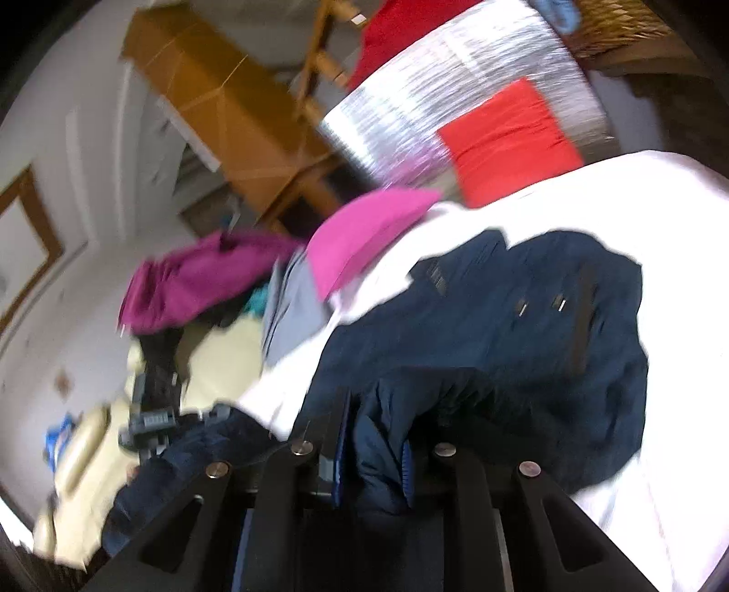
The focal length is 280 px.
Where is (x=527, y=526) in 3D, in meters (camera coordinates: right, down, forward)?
(0.039, 0.051, 0.046)

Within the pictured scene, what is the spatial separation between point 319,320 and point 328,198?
1.687 feet

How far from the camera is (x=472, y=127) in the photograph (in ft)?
2.25

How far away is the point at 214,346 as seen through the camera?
2.608ft

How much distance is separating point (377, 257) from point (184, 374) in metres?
0.68

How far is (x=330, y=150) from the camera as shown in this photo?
1.04 metres

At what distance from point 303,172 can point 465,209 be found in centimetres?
63.2

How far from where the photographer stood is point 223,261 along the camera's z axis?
832 mm

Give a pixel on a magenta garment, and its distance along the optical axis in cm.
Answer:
(192,283), 75.2 cm

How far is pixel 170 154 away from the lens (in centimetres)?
229.7

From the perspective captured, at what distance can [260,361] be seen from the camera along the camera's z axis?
2.679 ft

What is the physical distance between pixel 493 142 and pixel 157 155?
133.51 inches

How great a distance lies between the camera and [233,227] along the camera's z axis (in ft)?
13.11

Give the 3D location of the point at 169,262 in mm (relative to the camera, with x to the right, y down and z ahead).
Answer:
(-697, -193, 779)

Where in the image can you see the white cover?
(661, 478)

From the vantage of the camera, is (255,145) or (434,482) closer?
(434,482)

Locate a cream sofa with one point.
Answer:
(87, 456)

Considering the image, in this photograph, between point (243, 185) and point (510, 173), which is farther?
point (243, 185)

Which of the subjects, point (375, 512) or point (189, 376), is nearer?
point (375, 512)

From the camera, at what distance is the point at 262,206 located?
1113 millimetres
